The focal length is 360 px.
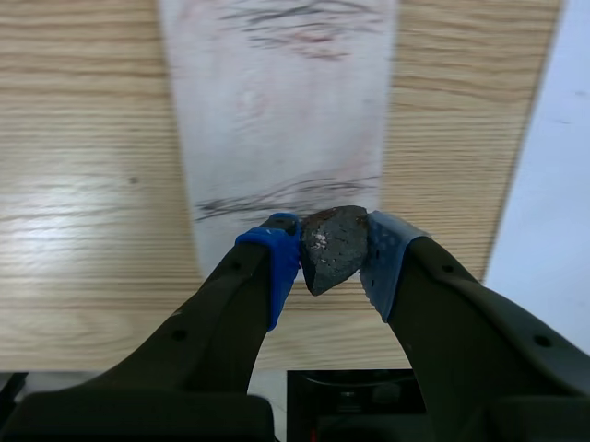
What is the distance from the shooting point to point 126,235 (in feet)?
0.445

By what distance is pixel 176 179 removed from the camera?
0.413 ft

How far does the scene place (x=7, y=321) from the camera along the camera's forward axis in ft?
0.503

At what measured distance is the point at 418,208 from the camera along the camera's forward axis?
13.3 centimetres

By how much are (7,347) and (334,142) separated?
0.555 ft

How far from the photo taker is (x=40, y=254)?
139 millimetres

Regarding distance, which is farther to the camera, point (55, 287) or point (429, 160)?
point (55, 287)

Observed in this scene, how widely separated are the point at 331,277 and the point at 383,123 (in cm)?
5.5

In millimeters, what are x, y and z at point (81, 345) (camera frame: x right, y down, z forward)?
(-97, 53, 160)

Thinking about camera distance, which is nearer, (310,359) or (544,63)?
(544,63)

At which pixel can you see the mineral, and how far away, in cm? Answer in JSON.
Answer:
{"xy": [335, 244], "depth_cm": 12.7}

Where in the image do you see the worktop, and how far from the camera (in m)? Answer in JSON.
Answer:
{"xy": [83, 183], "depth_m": 0.126}

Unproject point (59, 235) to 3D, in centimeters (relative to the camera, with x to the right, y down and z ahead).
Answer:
(-9.0, 0.3, 13.5)

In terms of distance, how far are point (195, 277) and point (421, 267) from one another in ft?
0.288

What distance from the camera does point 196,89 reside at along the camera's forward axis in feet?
0.328

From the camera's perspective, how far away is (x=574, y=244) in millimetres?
141

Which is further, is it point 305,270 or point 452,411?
point 305,270

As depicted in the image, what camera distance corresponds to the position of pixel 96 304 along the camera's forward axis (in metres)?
0.150

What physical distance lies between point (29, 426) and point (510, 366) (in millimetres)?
80

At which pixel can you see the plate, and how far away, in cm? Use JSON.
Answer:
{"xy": [277, 121], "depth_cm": 10.4}
